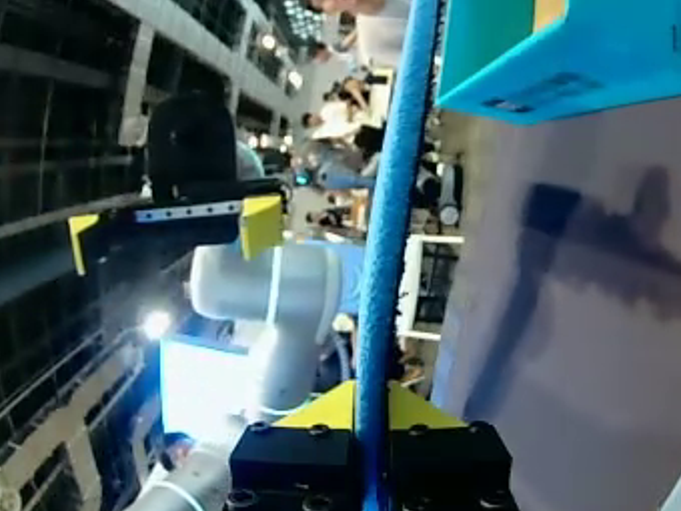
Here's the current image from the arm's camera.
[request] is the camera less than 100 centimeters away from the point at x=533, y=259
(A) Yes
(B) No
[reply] A
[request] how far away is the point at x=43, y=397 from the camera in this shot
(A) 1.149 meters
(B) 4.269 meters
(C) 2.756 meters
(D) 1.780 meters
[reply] B
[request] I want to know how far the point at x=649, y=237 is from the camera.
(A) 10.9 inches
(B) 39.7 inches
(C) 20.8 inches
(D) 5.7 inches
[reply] A
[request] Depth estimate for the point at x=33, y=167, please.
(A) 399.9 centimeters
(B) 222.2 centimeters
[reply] A
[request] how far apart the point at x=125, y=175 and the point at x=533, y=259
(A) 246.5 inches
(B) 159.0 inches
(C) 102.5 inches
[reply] A
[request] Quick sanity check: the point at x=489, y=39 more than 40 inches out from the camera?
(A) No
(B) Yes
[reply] A
